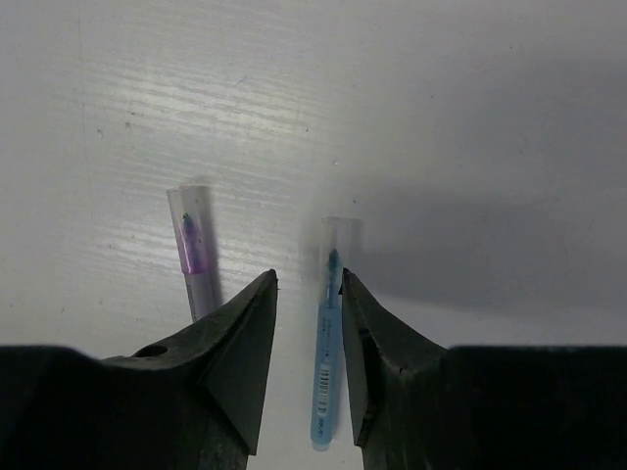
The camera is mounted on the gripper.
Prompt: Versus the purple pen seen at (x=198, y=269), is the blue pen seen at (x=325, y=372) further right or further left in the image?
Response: right

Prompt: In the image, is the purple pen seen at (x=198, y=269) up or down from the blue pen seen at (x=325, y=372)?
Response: up

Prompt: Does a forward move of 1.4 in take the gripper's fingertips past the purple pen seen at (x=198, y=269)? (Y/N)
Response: Y

